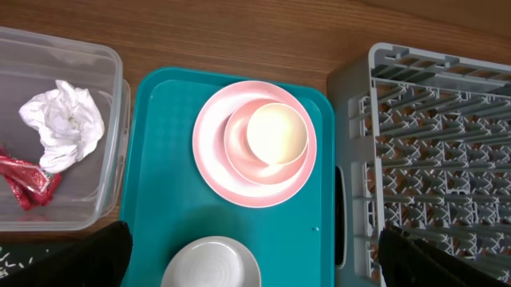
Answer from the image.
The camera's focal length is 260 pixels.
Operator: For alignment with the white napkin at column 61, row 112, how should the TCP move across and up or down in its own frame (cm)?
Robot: 22.3 centimeters left, then 2.4 centimeters down.
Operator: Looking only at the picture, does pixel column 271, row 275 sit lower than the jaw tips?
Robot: Yes.
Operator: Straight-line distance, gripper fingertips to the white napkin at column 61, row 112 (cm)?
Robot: Approximately 30.7 centimeters.
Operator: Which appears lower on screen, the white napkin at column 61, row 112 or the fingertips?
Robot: The fingertips.
